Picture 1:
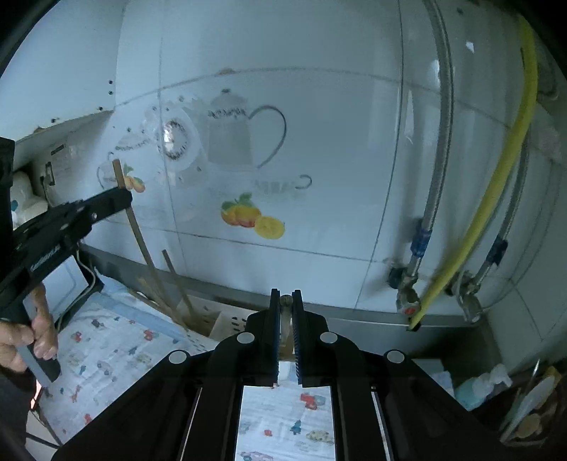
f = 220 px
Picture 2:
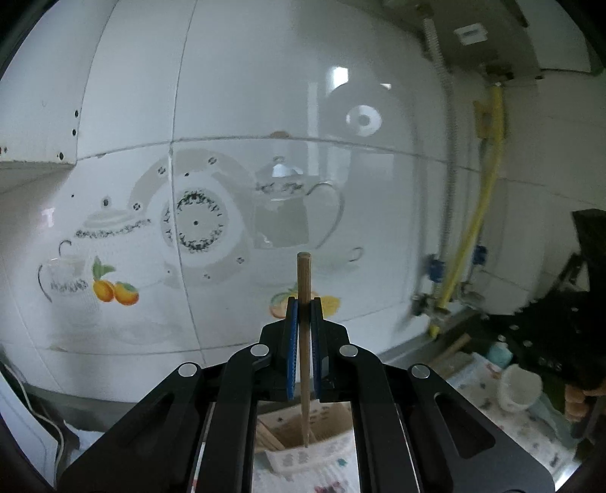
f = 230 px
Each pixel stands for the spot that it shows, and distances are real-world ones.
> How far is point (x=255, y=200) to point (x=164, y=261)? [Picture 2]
The distance from point (x=255, y=200) to point (x=164, y=261) is 0.121 metres.
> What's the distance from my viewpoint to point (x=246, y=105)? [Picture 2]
From the look of it, point (x=246, y=105) is 0.211 metres from the camera.
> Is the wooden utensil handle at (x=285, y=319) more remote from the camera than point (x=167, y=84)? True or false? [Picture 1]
false
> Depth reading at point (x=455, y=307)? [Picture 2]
The depth at point (x=455, y=307) is 0.470 metres.
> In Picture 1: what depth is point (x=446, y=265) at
The depth at point (x=446, y=265) is 0.265 metres.
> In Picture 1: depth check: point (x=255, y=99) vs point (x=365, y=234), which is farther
When point (x=255, y=99) and point (x=365, y=234) are compared by camera distance, the farther is point (x=365, y=234).
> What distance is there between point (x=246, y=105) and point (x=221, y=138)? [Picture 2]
Point (x=246, y=105) and point (x=221, y=138) sit about 0.046 metres from each other.
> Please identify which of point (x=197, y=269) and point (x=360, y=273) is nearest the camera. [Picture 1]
Between point (x=197, y=269) and point (x=360, y=273), the one closer to the camera is point (x=360, y=273).
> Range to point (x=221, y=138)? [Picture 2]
The distance between the lens and point (x=221, y=138) is 0.212 metres.
